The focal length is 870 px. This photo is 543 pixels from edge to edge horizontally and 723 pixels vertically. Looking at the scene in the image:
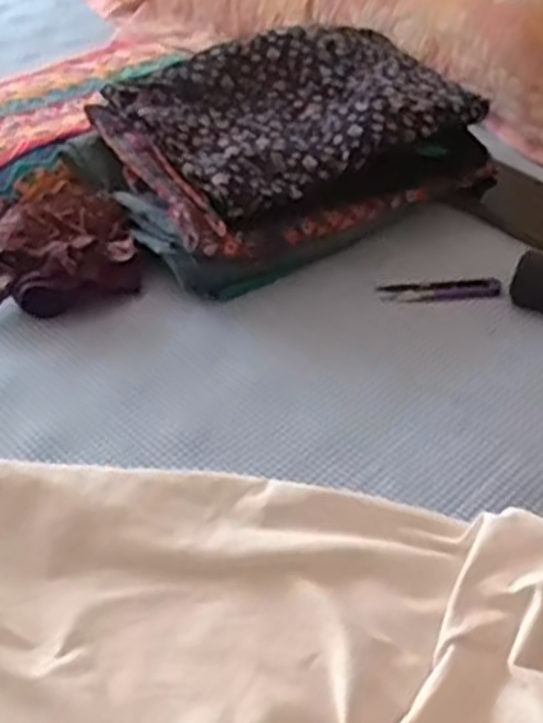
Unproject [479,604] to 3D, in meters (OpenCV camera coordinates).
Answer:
(0.116, 0.135, 0.482)

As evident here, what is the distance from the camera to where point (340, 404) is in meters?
0.627

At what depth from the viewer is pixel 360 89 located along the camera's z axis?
763mm

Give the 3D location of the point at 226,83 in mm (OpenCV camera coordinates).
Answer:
(-40, -251, 778)

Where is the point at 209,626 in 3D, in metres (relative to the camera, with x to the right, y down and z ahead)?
(-0.033, 0.146, 0.492)

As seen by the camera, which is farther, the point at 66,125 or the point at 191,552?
the point at 66,125

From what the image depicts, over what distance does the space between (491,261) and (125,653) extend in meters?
0.449

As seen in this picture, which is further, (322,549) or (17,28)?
(17,28)

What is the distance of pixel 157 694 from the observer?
1.523 feet

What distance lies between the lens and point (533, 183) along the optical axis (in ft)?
2.645

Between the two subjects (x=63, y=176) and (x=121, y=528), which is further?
(x=63, y=176)

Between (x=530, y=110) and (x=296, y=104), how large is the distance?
26.6 cm

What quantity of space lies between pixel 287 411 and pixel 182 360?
0.092 metres

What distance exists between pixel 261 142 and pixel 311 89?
89 mm

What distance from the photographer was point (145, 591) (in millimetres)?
509

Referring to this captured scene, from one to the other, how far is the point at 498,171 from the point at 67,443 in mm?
470

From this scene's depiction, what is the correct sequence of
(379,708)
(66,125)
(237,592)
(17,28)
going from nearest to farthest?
(379,708)
(237,592)
(66,125)
(17,28)

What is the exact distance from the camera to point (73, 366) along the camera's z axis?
0.670m

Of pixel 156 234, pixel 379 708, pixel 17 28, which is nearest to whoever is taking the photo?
pixel 379 708

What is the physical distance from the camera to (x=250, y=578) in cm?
50.9

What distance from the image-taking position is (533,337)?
66.6 centimetres

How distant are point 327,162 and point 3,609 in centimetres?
41.7

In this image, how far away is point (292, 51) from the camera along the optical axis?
79.6cm
